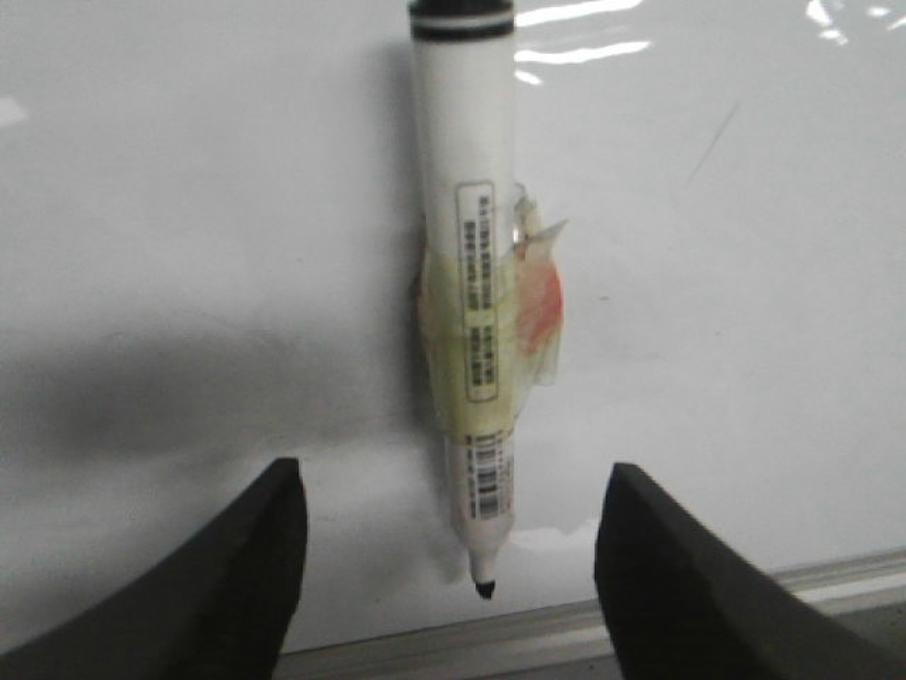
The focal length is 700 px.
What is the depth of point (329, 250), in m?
0.135
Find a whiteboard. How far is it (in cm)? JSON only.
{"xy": [213, 237], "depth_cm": 13.1}
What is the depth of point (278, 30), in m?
0.117
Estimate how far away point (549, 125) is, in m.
0.127
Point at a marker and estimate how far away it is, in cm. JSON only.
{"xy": [460, 36], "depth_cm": 9.6}
